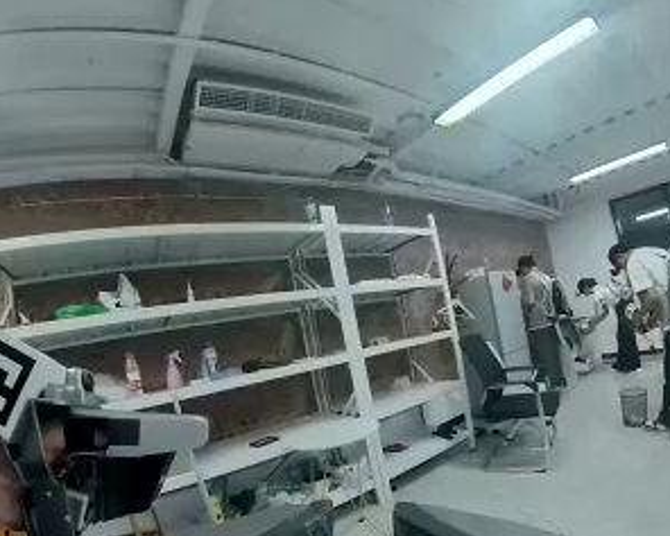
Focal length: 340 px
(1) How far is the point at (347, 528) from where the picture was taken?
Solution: 164.2 cm
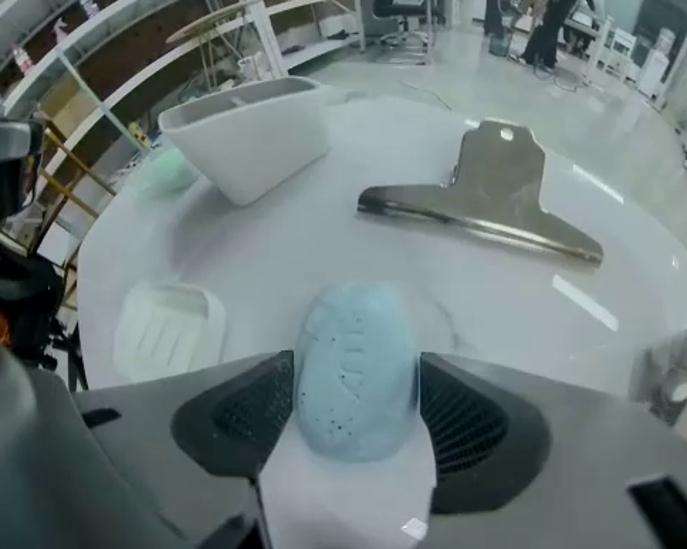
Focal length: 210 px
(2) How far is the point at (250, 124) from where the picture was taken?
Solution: 12.5 cm
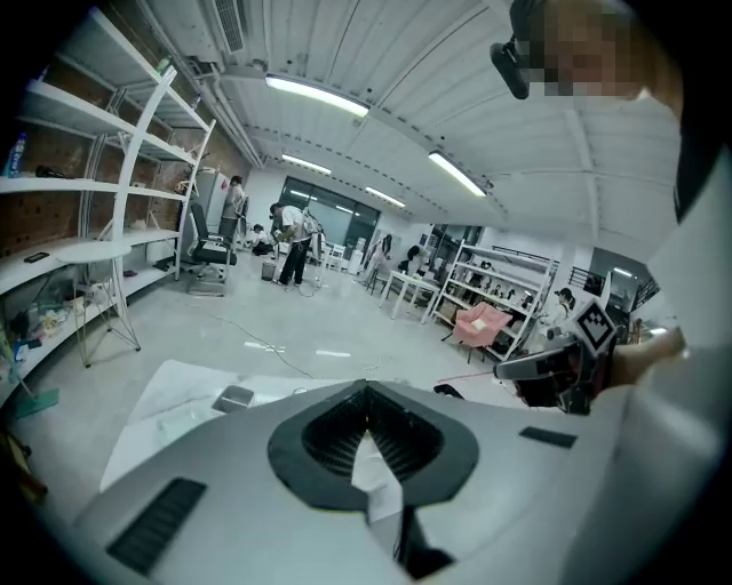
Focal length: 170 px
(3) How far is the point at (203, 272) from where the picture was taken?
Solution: 188.2 cm
